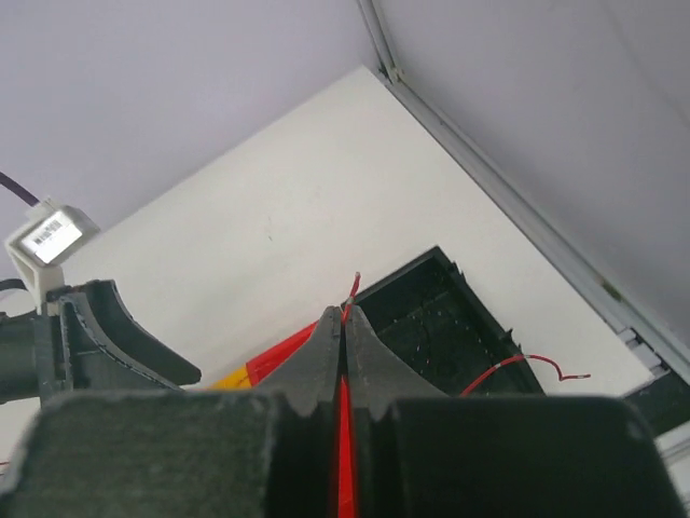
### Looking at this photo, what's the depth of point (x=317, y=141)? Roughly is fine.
roughly 0.74 metres

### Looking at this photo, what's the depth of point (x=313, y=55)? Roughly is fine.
roughly 0.77 metres

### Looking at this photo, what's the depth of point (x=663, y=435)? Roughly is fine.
roughly 0.34 metres

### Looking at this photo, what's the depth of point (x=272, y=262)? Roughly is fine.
roughly 0.62 metres

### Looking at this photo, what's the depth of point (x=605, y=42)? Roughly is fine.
roughly 0.29 metres

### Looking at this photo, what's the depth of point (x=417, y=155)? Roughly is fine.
roughly 0.62 metres

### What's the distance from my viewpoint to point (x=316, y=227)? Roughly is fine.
roughly 0.63 metres

